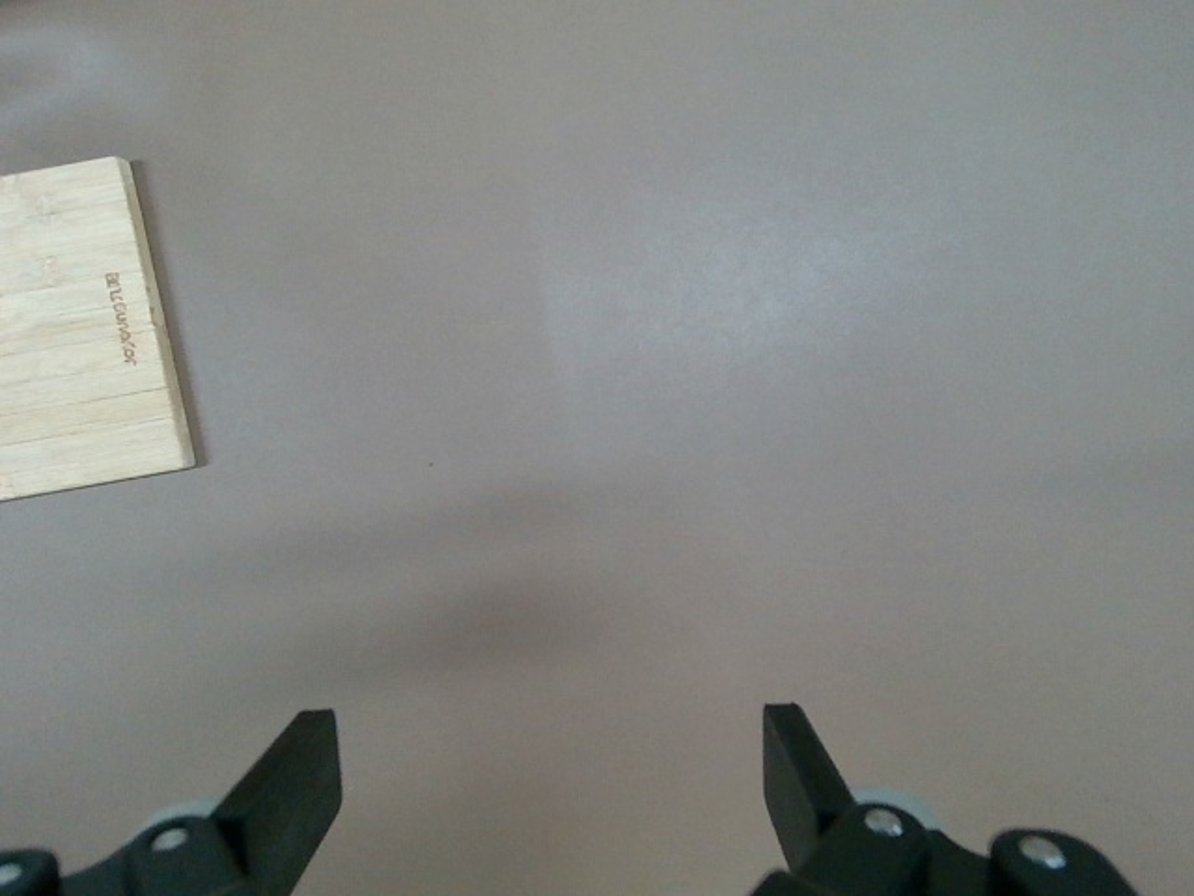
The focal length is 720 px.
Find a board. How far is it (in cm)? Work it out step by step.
Position in the image: (94, 415)
Opposite edges: (42, 171), (98, 483)
Size in pixels = √((98 − 42)² + (483 − 171)²) = 317 px
Real size ≈ 23.3 cm
Distance = focal length × real size ÷ size in pixels = 720 × 23.3 ÷ 317 = 52.9 cm
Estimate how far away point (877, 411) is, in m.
0.551
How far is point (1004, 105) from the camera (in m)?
0.527
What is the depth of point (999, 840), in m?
0.099
